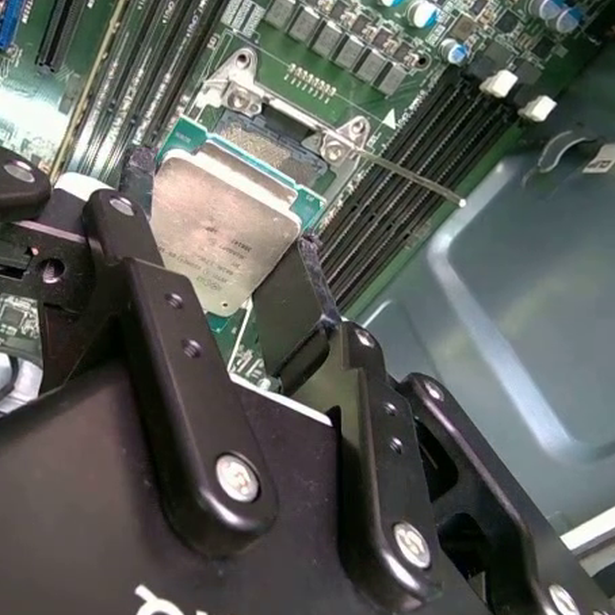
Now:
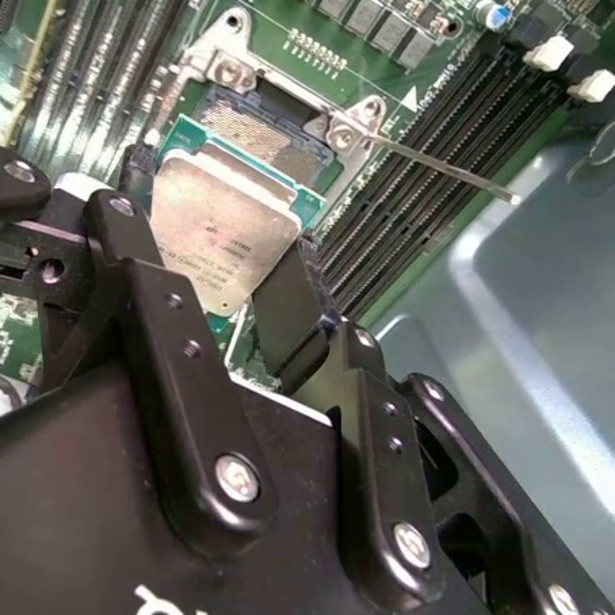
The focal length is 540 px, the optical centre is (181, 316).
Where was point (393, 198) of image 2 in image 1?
[378, 201]
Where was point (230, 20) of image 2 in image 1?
[240, 58]
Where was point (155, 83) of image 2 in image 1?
[179, 109]
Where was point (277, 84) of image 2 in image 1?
[279, 109]
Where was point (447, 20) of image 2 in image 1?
[418, 56]
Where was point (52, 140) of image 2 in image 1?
[91, 156]
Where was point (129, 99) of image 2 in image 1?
[157, 122]
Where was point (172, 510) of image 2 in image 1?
on the gripper
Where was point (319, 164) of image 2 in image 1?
[315, 173]
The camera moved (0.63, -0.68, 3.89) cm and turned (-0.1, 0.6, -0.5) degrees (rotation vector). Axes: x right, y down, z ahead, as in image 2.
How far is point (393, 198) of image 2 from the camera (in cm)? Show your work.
In image 1: (378, 201)
Lens distortion: small
Corrected for the turn = (378, 201) rotated by (0.1, -0.6, 0.5) degrees = (373, 202)
Shift in x = 373 - 393 = -20 px
Pixels from centre = 373 - 181 = 192 px
Depth = (focal length × move right - pixels from centre × move ahead) / shift = (540 × 0.63 - 192 × 3.89) / (-20) = (340.2 - 746.88) / (-20) = -406.68 / (-20) = 20.3 cm
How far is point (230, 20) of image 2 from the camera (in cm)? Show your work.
In image 1: (240, 58)
Lens distortion: small
Corrected for the turn = (240, 58) rotated by (0.1, -0.6, 0.5) degrees = (237, 58)
Shift in y = 58 - 20 = 38 px
Pixels from centre = 58 - 316 = -258 px
Depth = (focal length × move down - pixels from centre × move ahead) / shift = (540 × (-0.68) - (-258) × 3.89) / 38 = (-367.2 - (-1003.62)) / 38 = 636.42 / 38 = 16.7 cm
